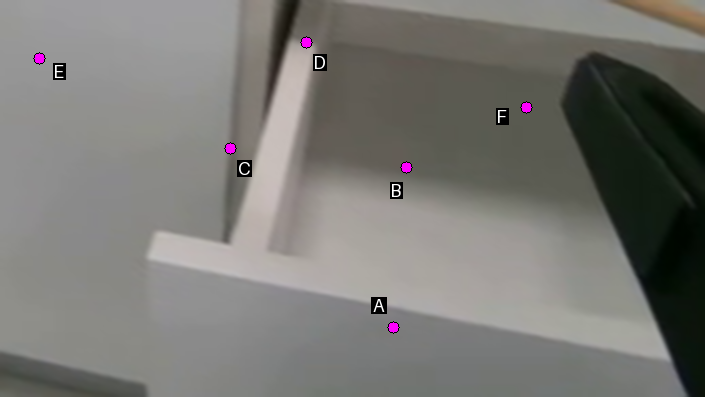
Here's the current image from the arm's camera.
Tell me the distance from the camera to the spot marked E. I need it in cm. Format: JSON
{"answer_cm": 57.4}
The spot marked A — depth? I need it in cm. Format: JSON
{"answer_cm": 37.3}
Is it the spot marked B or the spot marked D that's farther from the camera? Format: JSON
{"answer": "spot marked B"}
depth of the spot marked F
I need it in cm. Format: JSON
{"answer_cm": 75.3}
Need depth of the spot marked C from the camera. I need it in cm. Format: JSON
{"answer_cm": 61.1}
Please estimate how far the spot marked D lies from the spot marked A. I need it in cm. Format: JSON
{"answer_cm": 24.3}
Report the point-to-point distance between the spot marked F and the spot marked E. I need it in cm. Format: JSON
{"answer_cm": 38.9}
